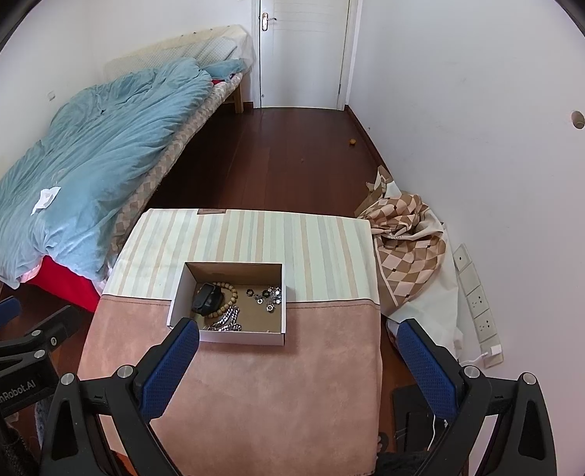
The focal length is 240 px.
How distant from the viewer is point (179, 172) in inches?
56.72

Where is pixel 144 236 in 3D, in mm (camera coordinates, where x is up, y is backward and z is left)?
(9, -508, 365)

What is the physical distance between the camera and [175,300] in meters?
0.338

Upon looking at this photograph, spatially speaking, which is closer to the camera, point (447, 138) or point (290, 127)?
point (447, 138)

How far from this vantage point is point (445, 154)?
0.775 metres

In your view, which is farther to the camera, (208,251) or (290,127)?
(290,127)

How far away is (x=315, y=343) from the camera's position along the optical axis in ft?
1.214

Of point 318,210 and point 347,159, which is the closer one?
point 318,210

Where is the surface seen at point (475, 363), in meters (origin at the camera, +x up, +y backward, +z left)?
(-0.405, -0.533, -0.607)

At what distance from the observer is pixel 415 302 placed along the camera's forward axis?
0.718 m

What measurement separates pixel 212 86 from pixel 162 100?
456 mm

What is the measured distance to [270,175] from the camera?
1.415 metres

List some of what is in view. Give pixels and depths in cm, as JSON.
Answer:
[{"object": "wall sockets", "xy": [478, 299], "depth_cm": 58.8}, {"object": "checked cloth", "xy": [410, 244], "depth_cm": 80.2}]

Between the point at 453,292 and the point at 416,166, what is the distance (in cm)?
63.1

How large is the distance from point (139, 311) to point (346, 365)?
0.400 m

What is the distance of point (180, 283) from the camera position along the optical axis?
361 millimetres

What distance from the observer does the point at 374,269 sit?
1.620 feet

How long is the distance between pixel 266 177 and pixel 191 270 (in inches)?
42.76
